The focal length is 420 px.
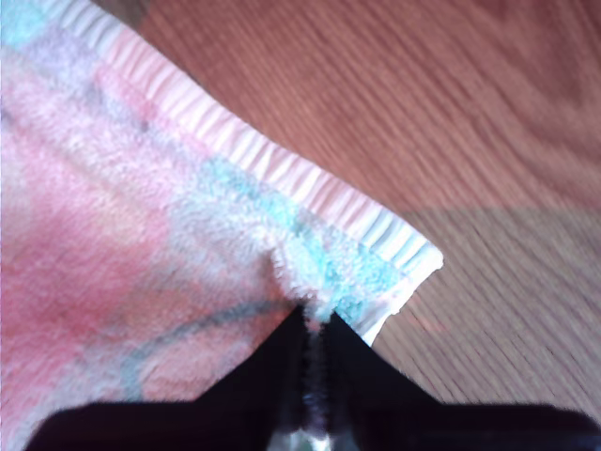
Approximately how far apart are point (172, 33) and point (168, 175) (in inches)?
1.92

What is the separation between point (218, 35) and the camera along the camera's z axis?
14.2 centimetres

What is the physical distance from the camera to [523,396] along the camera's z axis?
13.3 centimetres

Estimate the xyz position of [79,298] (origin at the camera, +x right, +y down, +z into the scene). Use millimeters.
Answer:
(-75, 23, 141)

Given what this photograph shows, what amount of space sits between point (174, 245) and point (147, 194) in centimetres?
1.9

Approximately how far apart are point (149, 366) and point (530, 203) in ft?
0.43

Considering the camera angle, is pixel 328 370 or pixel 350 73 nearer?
pixel 328 370

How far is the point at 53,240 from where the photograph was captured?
0.465 feet

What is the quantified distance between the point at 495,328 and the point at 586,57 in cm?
8.9

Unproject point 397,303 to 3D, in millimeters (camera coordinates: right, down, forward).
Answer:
(28, 23, 130)

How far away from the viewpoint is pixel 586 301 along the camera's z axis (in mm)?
131

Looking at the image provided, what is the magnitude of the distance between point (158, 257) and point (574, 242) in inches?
5.16

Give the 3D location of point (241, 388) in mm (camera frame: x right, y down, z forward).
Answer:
(-13, 31, 82)

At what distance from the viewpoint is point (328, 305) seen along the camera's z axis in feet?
0.42

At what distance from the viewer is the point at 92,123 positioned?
139mm

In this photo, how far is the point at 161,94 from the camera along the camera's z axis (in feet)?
0.45

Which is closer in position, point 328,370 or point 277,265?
point 328,370

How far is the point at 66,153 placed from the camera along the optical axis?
14.0cm

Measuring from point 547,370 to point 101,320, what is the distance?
142 millimetres

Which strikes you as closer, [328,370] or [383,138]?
[328,370]

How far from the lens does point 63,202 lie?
0.463 feet
